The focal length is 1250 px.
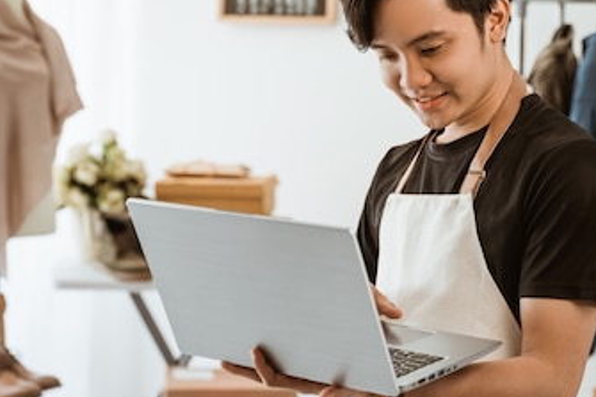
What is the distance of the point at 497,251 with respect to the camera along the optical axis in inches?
51.5

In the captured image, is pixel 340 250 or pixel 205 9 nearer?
pixel 340 250

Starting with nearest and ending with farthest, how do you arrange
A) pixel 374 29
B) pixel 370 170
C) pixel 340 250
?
pixel 340 250
pixel 374 29
pixel 370 170

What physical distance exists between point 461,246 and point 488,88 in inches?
6.9

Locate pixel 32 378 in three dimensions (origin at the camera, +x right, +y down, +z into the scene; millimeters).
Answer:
(-606, 411, 2875)

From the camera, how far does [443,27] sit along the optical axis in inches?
50.8

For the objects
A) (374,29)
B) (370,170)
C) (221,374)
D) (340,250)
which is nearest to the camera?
(340,250)

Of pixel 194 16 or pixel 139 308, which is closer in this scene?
pixel 139 308

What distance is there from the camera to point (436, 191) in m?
1.43

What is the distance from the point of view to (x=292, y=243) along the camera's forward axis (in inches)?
45.2

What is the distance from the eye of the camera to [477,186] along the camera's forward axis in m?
1.35

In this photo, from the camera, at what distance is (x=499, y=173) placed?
1.32m

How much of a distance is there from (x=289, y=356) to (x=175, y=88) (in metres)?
3.29

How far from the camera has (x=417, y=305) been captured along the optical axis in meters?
1.42

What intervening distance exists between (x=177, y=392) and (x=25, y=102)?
87 cm

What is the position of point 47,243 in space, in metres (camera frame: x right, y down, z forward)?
(-0.85, 0.15, 4.26)

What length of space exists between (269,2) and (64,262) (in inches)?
49.2

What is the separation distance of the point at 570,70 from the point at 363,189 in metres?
1.26

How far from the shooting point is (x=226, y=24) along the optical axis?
4390 millimetres

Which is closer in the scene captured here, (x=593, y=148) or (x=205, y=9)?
(x=593, y=148)

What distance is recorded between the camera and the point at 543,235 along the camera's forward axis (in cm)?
124

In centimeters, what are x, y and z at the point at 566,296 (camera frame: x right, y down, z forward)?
(26, 9, 122)

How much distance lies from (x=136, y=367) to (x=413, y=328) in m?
3.38
